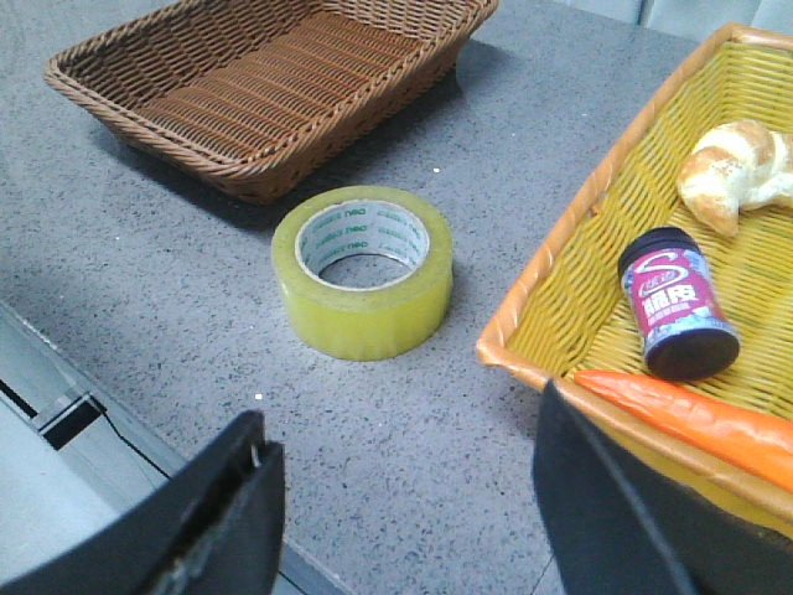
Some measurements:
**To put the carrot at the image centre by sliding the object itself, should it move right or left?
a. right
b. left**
b. left

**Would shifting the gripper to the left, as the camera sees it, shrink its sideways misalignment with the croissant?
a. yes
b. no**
b. no

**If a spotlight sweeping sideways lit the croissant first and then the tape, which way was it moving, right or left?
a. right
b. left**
b. left

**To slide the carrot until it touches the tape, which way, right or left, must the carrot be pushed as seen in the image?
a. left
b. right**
a. left

